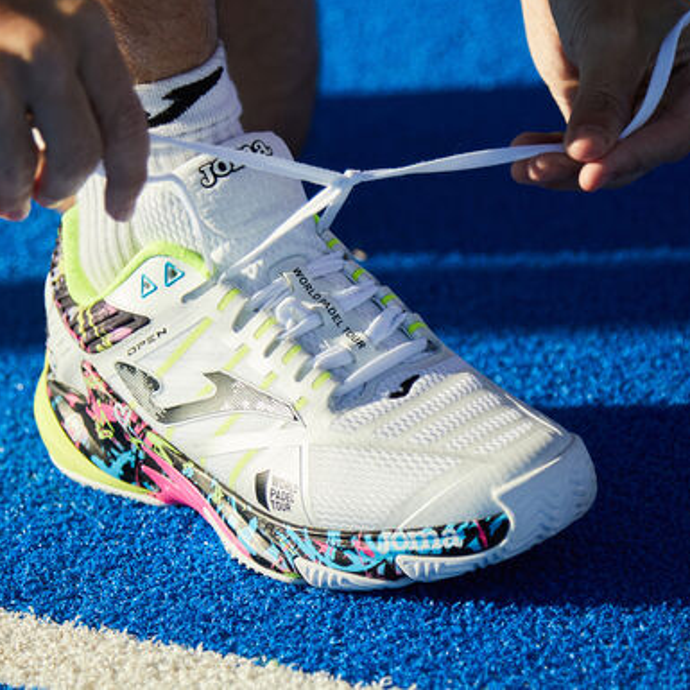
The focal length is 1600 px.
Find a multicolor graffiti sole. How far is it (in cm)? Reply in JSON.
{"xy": [298, 543], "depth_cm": 76.2}
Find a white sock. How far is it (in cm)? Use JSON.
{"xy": [171, 119], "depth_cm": 80.7}
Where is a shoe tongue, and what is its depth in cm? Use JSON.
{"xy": [248, 207], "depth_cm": 80.7}
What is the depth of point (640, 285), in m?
1.018
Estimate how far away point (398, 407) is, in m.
0.767
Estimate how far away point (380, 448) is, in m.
0.756
